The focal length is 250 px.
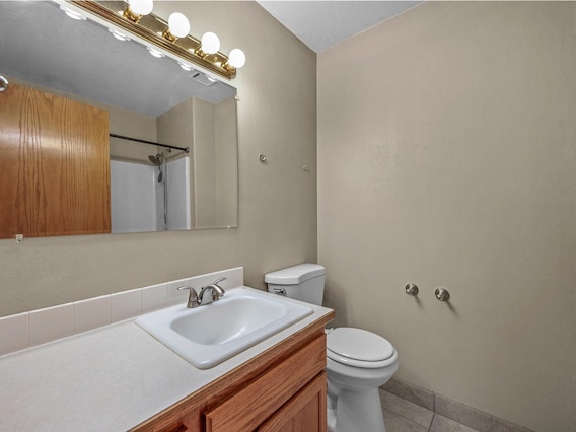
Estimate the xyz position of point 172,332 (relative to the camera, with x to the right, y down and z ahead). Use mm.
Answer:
(-371, 372, 788)

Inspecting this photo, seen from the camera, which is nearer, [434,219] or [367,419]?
[367,419]

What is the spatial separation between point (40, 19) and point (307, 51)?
1553 mm

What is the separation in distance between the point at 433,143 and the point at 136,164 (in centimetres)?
155

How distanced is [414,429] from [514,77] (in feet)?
6.20

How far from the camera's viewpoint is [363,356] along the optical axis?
1232mm

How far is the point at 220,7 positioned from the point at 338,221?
4.68 ft

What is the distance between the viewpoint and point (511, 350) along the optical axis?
133 centimetres

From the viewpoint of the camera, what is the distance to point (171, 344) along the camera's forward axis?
2.33ft

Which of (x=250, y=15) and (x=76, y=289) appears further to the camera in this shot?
(x=250, y=15)

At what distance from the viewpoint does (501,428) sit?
1344mm

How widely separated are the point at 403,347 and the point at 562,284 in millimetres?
837

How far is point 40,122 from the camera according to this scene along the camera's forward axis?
74cm

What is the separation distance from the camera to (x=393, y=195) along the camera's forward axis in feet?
5.32

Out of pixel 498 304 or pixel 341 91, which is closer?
pixel 498 304

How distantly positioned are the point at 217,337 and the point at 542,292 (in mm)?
1523

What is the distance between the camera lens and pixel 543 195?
1.25m

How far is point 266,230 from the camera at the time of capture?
151 centimetres

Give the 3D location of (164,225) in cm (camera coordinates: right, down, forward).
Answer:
(-52, 4, 104)

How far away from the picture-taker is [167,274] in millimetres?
1046

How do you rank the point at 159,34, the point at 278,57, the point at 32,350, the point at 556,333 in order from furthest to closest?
the point at 278,57 > the point at 556,333 > the point at 159,34 > the point at 32,350

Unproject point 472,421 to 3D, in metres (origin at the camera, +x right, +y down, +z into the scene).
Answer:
(0.99, 1.11, 1.41)

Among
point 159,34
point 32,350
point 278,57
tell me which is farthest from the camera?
point 278,57
